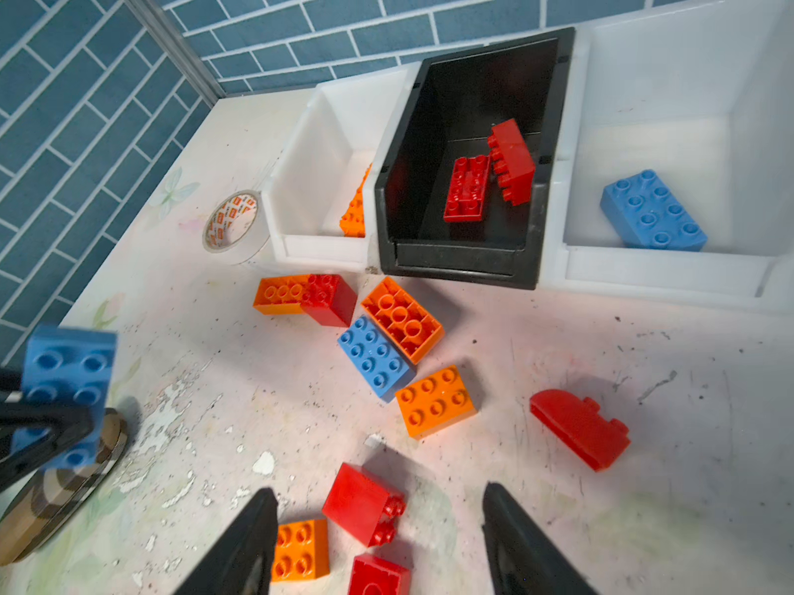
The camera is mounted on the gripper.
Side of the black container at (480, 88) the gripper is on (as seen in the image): left
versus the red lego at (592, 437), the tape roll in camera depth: farther
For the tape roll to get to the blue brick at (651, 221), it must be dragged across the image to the right.
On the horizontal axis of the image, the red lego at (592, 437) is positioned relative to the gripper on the right.
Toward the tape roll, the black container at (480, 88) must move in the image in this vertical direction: down.
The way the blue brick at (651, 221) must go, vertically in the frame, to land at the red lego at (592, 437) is down.
